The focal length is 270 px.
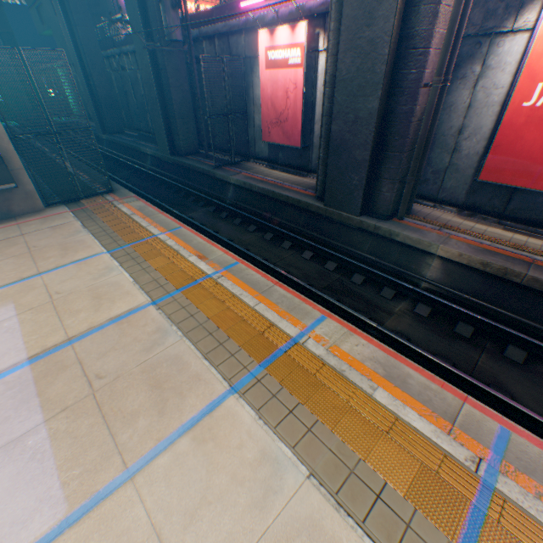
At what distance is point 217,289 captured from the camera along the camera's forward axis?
6.24m

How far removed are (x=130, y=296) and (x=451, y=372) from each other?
6.99m

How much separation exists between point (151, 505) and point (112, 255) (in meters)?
6.27

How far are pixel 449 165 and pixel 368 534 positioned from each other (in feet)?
33.6

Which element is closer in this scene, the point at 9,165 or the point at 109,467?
the point at 109,467

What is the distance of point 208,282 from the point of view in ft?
21.3

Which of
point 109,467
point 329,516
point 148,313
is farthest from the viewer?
point 148,313

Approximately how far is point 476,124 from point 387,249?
449cm

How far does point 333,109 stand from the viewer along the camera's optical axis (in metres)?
8.48

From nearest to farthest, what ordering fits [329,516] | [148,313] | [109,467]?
[329,516], [109,467], [148,313]

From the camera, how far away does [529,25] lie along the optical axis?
6746 mm

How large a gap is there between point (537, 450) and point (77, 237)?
36.6 ft

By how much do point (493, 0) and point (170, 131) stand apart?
15878 millimetres

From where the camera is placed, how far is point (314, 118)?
1210 cm

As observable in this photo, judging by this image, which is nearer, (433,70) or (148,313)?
(148,313)

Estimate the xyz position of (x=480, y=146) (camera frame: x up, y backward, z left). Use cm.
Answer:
(386, -838, -646)

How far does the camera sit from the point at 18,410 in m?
3.98

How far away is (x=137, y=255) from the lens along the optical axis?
24.8ft

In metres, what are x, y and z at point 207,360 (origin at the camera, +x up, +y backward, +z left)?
(-1.53, -4.67, 1.10)

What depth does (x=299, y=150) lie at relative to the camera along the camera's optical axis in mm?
13406

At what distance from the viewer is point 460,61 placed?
26.1 feet

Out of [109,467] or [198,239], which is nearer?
[109,467]

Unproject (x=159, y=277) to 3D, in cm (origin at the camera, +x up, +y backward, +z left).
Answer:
(-16, -668, 276)
